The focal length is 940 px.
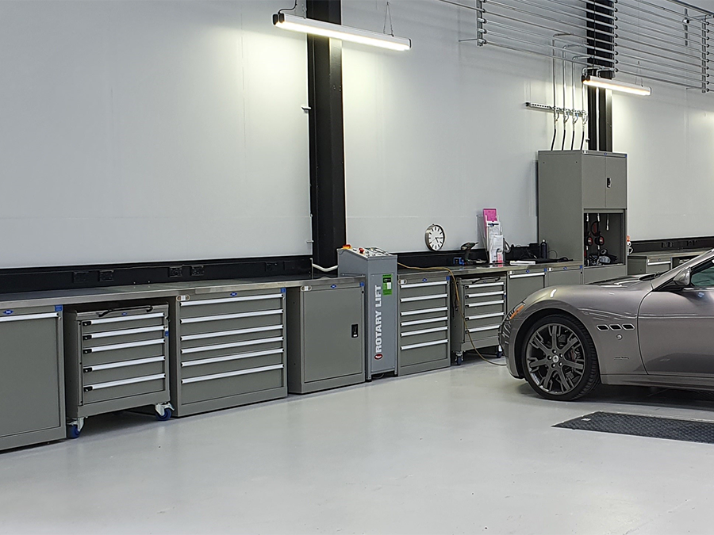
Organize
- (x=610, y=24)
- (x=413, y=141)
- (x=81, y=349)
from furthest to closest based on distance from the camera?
(x=610, y=24) → (x=413, y=141) → (x=81, y=349)

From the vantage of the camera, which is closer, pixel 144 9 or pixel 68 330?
pixel 68 330

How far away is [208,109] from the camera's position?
6.87 meters

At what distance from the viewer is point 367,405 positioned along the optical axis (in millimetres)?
6246

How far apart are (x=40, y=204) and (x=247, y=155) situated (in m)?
1.75

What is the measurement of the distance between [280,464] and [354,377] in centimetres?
248

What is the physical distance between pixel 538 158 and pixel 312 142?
3361 mm

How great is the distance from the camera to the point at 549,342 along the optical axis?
626 centimetres

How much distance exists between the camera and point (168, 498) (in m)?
4.08

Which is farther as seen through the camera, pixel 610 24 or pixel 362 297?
pixel 610 24

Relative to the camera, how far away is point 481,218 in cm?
926

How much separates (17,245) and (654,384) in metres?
4.04

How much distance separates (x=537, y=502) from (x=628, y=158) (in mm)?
8340

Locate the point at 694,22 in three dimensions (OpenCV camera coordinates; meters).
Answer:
(4.53, -3.29, 12.50)

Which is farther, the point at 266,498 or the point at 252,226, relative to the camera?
the point at 252,226

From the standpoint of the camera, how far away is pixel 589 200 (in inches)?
382

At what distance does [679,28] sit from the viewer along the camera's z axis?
1199 centimetres

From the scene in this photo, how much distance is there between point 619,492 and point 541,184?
6.33m

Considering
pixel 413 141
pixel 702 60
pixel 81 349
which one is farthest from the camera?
pixel 702 60

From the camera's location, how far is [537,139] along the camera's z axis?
10059 millimetres

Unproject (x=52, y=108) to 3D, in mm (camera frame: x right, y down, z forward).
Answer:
(-1922, -1007, 5939)

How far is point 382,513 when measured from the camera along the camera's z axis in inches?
149

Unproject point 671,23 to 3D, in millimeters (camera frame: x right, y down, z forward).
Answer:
(4122, -3202, 12199)
